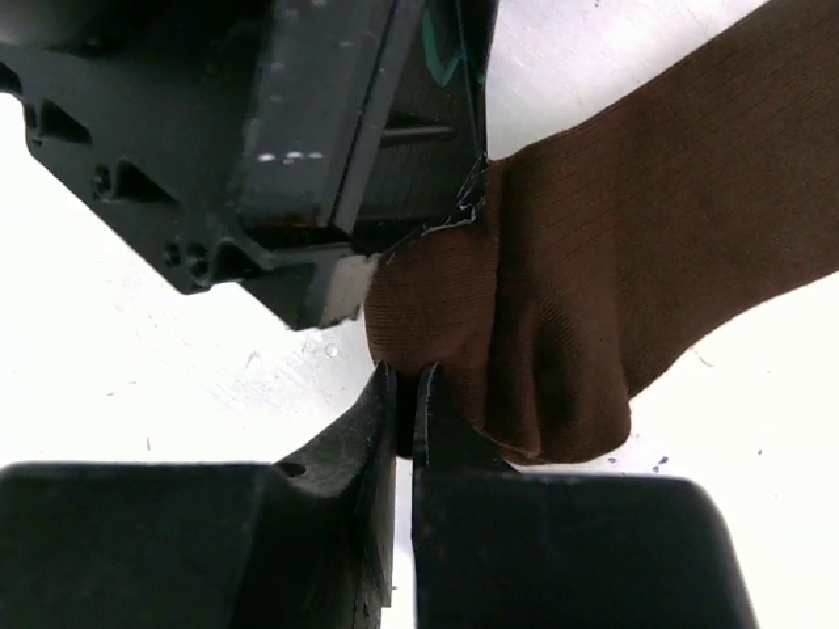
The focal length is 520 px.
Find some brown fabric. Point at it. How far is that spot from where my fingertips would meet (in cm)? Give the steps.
Where the fingertips would meet: at (411, 375), depth ≈ 14.9 cm
Brown fabric: at (633, 229), depth ≈ 15.5 cm
Forward = object depth - fingertip depth = 15.5 - 14.9 = 0.6 cm
Right of the fingertips ≈ 6.7 cm
Down from the fingertips ≈ -4.3 cm
Straight-line distance = √(forward² + right² + down²) = √(0.6² + 6.7² + (-4.3)²) = 8.0 cm
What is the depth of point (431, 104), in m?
0.10
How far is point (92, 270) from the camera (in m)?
0.16
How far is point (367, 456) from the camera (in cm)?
8.1
